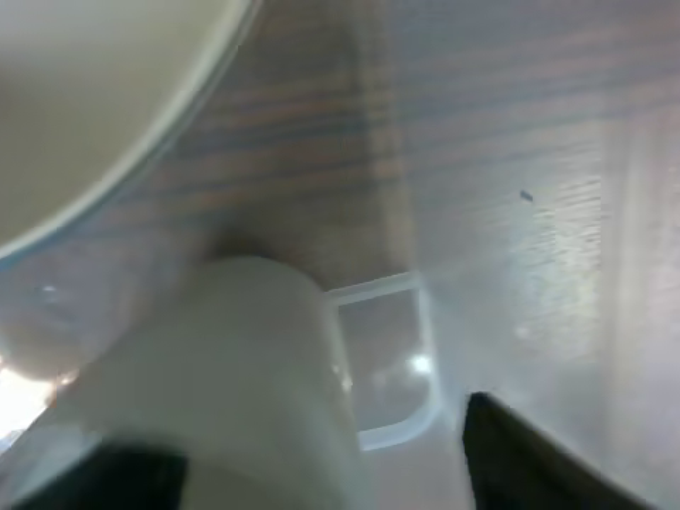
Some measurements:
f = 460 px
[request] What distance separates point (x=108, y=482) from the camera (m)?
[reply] It's 0.062m away.
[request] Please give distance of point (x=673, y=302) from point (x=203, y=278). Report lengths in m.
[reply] My estimate is 0.187m.
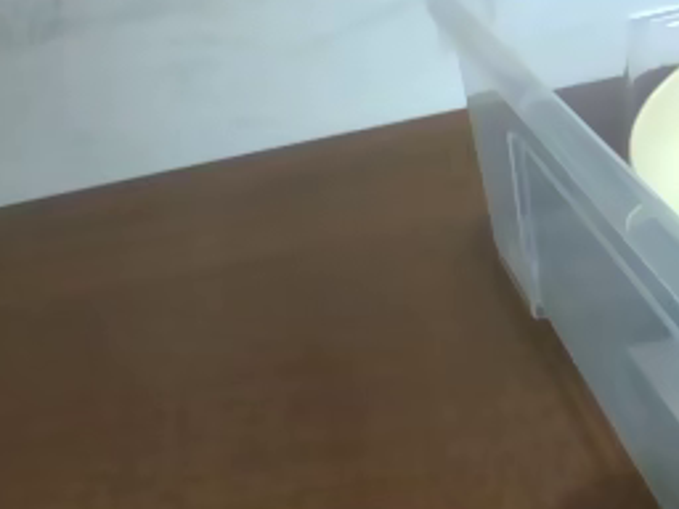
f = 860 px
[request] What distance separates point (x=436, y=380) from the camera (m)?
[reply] It's 0.382m away.
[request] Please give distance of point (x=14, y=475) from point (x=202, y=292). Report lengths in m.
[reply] My estimate is 0.147m.
